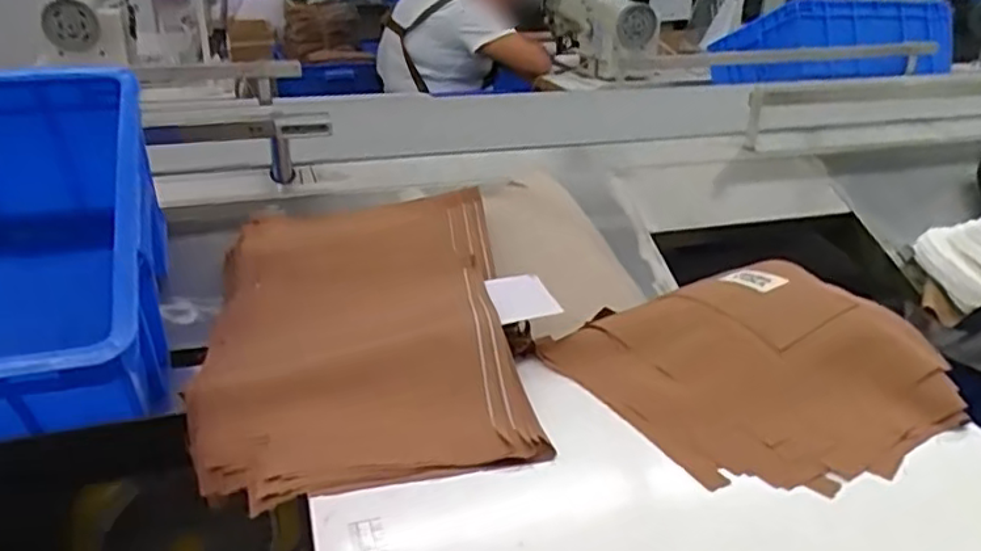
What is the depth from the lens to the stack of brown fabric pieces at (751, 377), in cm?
65.2
